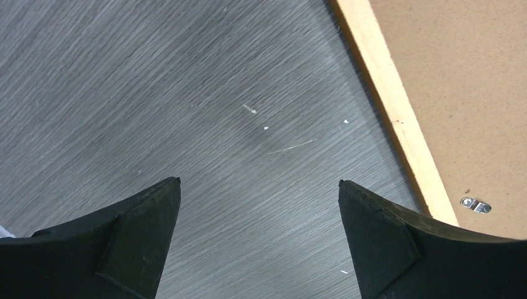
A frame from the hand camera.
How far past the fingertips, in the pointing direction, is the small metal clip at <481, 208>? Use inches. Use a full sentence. The approach depth from the fingertips to the small metal clip at <481, 208> is about 0.4 inches.
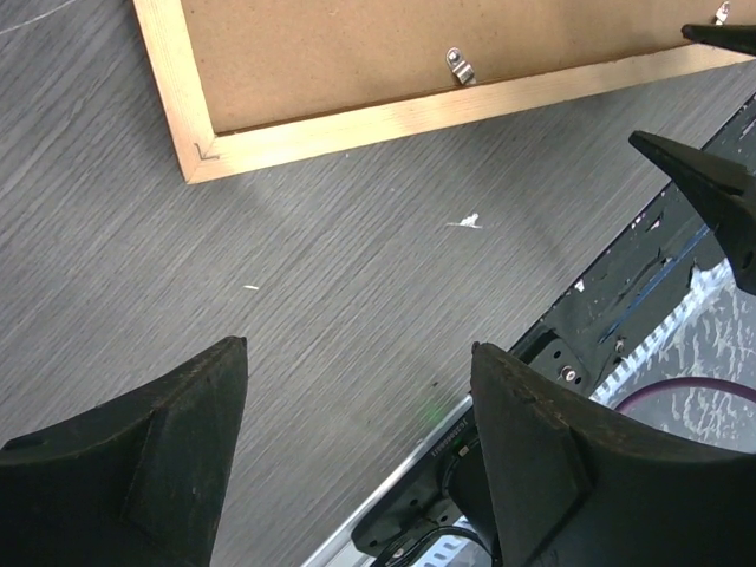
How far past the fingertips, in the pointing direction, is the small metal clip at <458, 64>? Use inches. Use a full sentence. The approach depth from the fingertips to the small metal clip at <458, 64> is about 5.4 inches.
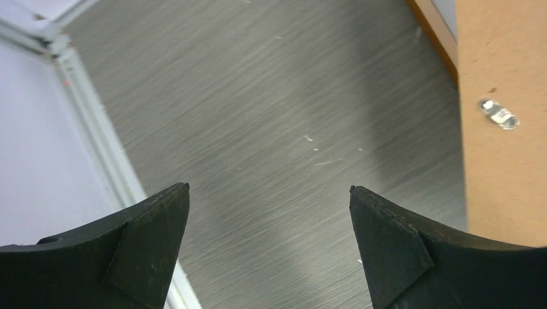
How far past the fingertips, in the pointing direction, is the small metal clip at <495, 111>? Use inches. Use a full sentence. The approach depth from the fingertips to the small metal clip at <495, 111> is about 1.4 inches.
